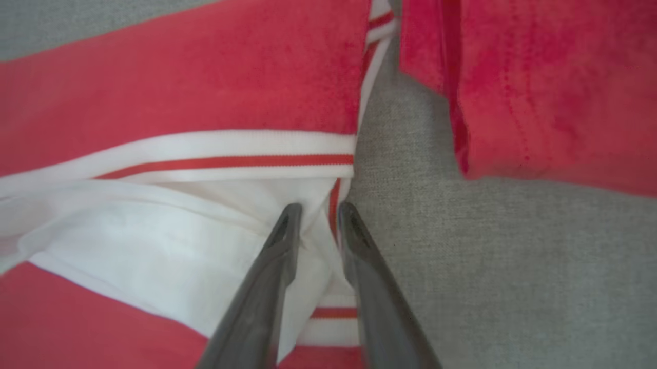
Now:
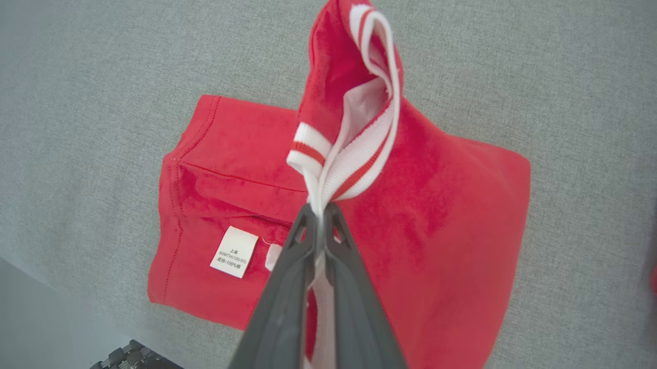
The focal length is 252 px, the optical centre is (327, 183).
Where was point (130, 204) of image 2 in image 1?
out of view
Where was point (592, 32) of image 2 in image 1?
out of view
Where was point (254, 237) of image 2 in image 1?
out of view
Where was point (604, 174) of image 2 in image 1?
out of view
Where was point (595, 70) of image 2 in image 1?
out of view
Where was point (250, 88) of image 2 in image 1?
out of view
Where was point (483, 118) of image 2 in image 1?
out of view
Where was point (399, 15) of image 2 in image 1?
out of view
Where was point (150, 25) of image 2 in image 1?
out of view
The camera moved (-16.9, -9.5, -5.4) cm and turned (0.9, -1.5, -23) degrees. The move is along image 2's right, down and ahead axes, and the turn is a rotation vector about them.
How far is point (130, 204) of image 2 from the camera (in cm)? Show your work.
Same point in image 1: out of view, so can't triangulate
Depth ≈ 21.3 cm
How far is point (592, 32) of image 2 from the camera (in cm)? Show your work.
Same point in image 1: out of view, so can't triangulate
Depth ≈ 18.1 cm
